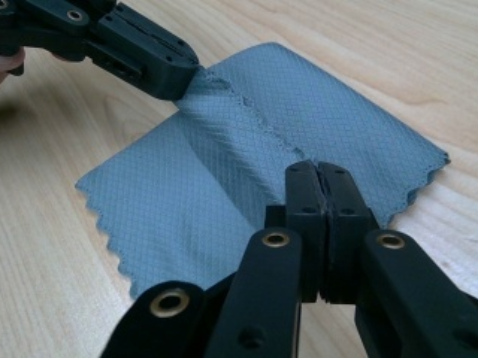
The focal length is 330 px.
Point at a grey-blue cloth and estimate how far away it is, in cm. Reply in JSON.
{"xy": [181, 193], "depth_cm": 15.5}
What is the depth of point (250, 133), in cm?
13.0
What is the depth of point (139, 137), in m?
0.182
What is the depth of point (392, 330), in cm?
6.1
